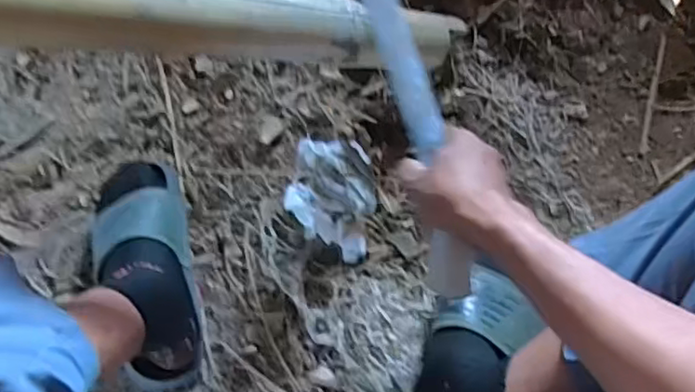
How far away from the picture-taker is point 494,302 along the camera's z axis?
63.3 cm

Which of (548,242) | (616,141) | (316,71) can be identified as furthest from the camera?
(316,71)

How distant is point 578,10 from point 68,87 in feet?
2.332

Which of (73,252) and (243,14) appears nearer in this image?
(243,14)

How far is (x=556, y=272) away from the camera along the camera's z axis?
397 millimetres

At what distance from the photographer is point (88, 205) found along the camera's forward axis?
87.3 cm

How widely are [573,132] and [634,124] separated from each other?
7.7 centimetres

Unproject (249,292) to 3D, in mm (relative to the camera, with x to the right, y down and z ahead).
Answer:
(-119, 119, 789)

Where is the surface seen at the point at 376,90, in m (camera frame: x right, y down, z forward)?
(0.038, -0.134, 0.791)

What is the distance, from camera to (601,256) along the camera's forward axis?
51.2cm

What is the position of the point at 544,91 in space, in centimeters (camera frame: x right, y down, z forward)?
(24.9, -13.1, 76.1)

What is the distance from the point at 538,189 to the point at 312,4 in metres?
0.340

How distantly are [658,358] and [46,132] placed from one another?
2.748 feet

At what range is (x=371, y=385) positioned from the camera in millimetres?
719

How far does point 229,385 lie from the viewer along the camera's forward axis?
0.758 m

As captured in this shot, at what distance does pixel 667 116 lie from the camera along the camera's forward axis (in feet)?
2.398

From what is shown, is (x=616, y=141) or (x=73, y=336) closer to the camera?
(x=73, y=336)

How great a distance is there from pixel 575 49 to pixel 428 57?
0.677 feet

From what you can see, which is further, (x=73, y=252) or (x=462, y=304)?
(x=73, y=252)

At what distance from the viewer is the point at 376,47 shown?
62.8cm

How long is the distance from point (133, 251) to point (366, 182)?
0.917ft

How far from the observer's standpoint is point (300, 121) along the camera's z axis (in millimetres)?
817

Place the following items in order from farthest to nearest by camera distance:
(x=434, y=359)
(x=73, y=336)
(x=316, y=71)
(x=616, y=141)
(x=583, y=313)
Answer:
(x=316, y=71) > (x=616, y=141) > (x=434, y=359) > (x=73, y=336) > (x=583, y=313)
